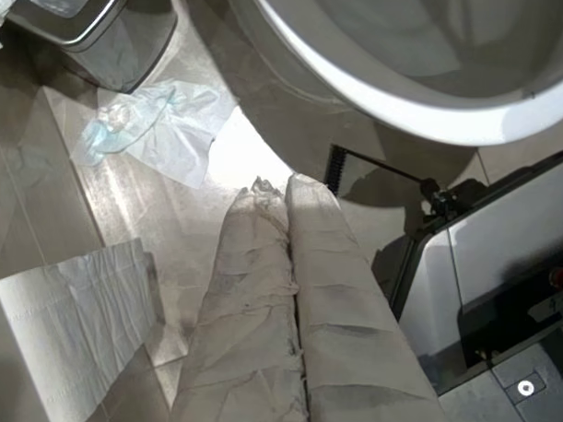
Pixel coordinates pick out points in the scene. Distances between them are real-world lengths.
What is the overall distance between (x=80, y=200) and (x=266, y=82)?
0.345m

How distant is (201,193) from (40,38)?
348 millimetres

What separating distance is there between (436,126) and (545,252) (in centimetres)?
27.2

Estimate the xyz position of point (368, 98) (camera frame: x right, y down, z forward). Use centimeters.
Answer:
(7.2, -9.5, 52.3)

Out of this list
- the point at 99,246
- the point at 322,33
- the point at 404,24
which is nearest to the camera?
the point at 322,33

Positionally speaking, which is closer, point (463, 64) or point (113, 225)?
point (463, 64)

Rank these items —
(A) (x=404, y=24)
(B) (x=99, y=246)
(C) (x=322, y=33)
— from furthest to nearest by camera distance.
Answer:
(B) (x=99, y=246)
(A) (x=404, y=24)
(C) (x=322, y=33)

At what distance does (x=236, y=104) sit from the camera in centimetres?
94.1

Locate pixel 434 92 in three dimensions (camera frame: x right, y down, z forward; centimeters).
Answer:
(13.0, -10.1, 53.2)

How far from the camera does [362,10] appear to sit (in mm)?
683

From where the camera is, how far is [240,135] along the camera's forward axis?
36.75 inches

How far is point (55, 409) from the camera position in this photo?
1.078ft

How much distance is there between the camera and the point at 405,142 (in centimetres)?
92.3

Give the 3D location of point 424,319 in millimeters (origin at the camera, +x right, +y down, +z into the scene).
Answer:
(160, 125, 692)

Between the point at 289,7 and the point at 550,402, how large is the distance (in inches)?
15.24

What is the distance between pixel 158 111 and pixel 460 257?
1.628 ft

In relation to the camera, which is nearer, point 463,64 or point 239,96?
point 463,64

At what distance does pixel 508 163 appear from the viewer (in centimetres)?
93.6

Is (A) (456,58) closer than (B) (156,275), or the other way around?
(A) (456,58)

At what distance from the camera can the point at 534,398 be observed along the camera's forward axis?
1.559ft

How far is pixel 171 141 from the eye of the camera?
3.017 ft

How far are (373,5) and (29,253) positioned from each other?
0.474m

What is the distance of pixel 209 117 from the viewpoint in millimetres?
927
